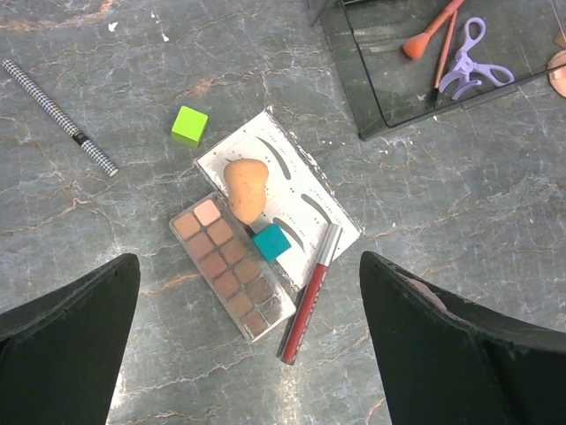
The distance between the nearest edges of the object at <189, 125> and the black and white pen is 2.1 inches.
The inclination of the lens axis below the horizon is 73°.
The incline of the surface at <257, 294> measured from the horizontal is 4°.
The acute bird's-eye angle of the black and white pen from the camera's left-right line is 44°.
